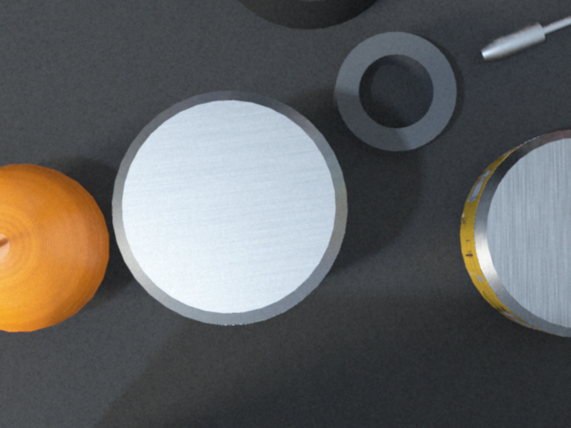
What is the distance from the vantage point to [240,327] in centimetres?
35.6

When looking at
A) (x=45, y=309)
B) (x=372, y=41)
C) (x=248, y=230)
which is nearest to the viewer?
(x=248, y=230)

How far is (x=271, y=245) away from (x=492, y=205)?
0.383 feet

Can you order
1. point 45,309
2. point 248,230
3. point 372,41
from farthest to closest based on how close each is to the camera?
point 372,41 → point 45,309 → point 248,230

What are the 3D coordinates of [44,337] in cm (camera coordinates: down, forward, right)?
(5.4, 35.5, -10.6)

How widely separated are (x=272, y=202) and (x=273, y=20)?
0.454ft

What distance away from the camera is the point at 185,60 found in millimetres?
363

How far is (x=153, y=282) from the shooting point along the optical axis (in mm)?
247

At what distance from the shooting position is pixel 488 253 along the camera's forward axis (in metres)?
0.323

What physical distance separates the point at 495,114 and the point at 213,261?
0.173 metres

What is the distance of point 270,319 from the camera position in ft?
1.168

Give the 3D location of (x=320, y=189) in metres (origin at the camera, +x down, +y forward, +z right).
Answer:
(-0.008, 0.249, 0.011)

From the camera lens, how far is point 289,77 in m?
0.362

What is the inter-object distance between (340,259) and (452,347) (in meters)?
0.063

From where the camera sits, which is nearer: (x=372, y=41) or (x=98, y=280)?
(x=98, y=280)

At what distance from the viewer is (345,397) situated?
354 millimetres

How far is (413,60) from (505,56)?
0.043 m

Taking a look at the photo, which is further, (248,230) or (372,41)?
(372,41)

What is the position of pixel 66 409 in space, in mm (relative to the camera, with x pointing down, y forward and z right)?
(86, 354, -96)

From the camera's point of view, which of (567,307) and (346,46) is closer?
(567,307)

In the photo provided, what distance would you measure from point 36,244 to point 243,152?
97 millimetres

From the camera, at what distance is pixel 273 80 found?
1.189ft

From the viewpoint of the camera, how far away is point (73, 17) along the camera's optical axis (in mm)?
364
